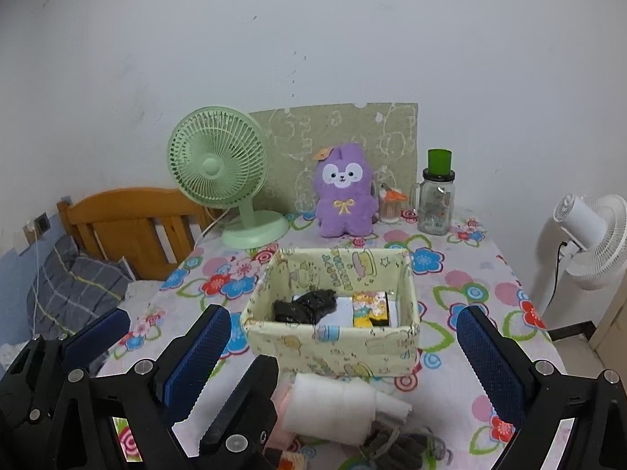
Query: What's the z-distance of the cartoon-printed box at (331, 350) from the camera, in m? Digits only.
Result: 0.282
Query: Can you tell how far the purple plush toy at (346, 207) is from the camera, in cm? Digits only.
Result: 60.1
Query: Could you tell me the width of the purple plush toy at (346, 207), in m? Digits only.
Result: 0.125
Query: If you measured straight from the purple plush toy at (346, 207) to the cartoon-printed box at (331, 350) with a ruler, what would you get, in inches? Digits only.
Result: 14.4
